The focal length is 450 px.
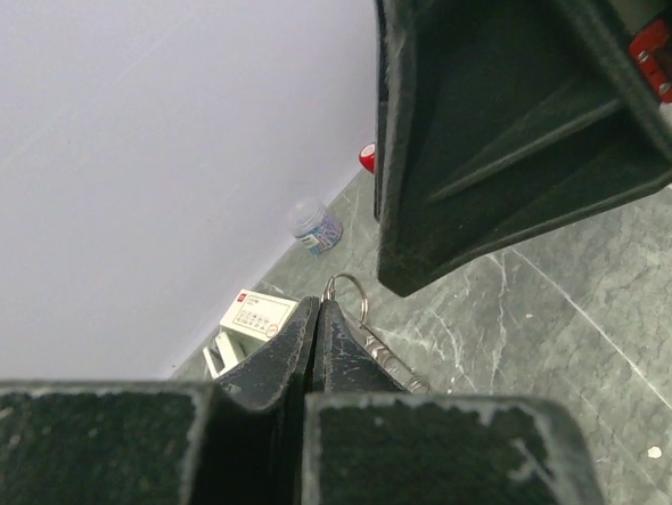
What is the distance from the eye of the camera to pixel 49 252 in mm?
522

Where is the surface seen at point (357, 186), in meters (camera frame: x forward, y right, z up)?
(0.662, 0.031, 0.098)

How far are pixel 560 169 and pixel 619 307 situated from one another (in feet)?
0.950

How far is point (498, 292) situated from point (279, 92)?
0.393 metres

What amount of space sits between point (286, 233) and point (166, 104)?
24.3 cm

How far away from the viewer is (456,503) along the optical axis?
1.15 inches

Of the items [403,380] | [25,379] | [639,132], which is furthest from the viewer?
[25,379]

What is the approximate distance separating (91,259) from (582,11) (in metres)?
0.587

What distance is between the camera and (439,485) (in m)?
0.031

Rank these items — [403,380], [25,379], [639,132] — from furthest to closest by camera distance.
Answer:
[25,379], [403,380], [639,132]

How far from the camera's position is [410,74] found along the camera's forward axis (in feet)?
0.292

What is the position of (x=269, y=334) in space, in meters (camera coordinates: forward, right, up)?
(0.501, -0.075, -0.092)

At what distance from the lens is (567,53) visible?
0.300 ft

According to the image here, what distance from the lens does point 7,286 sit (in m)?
0.509

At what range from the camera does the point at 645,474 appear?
26.7cm

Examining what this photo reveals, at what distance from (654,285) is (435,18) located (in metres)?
0.340

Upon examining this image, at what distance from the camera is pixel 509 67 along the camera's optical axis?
94mm

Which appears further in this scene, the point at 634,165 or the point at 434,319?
the point at 434,319

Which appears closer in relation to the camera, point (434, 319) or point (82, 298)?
point (434, 319)

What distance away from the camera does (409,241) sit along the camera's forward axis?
0.123 m

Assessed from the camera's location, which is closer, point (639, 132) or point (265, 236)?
point (639, 132)

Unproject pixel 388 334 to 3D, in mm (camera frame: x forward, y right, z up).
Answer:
(451, 54, -83)

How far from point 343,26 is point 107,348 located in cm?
54.4
